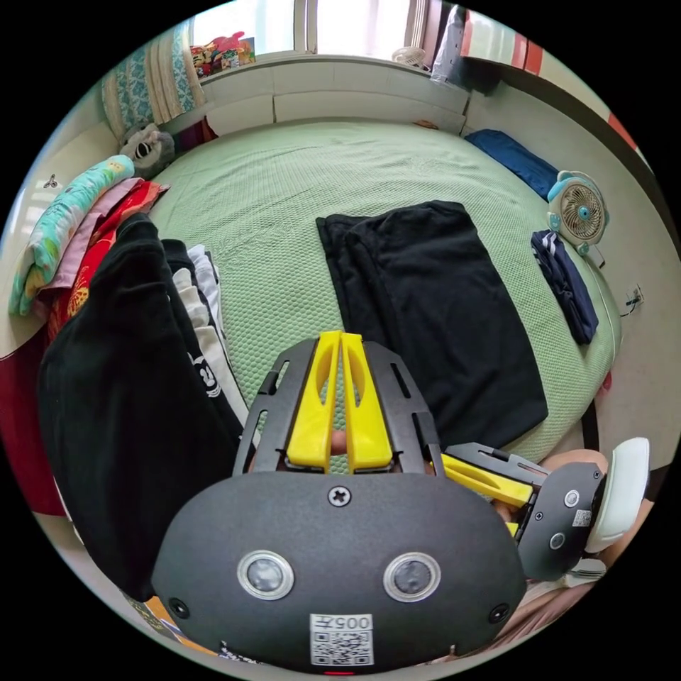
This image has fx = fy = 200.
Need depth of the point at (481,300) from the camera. 25.2 centimeters from the camera.
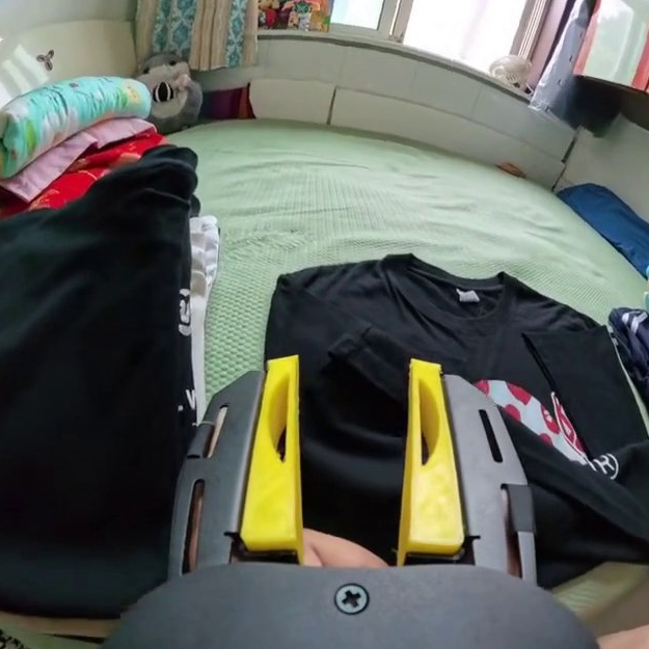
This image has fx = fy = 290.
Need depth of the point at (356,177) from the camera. 67.6 centimeters from the camera.
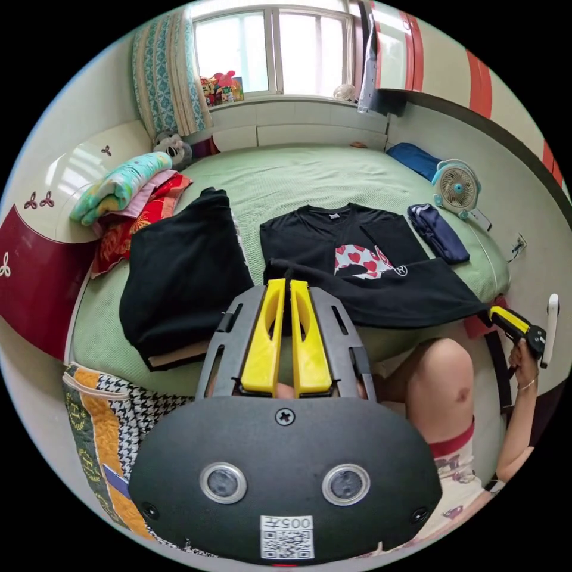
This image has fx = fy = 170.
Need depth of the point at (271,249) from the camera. 44.3 centimeters from the camera.
